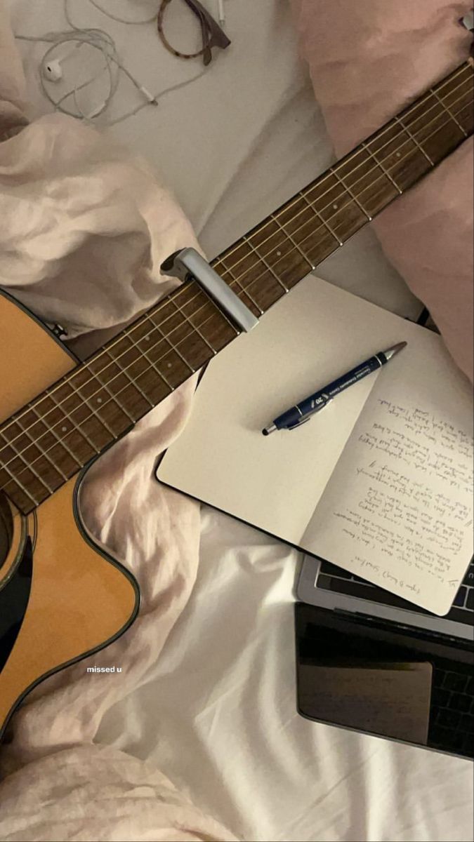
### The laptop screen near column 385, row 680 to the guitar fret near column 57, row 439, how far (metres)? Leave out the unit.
0.336

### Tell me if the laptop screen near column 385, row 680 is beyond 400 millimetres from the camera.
Yes.

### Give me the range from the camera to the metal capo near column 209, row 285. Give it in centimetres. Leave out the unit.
71.0

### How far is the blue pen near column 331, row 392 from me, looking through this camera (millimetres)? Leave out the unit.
815

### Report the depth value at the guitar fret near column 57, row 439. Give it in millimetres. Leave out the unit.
716

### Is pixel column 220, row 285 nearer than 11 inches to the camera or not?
No.

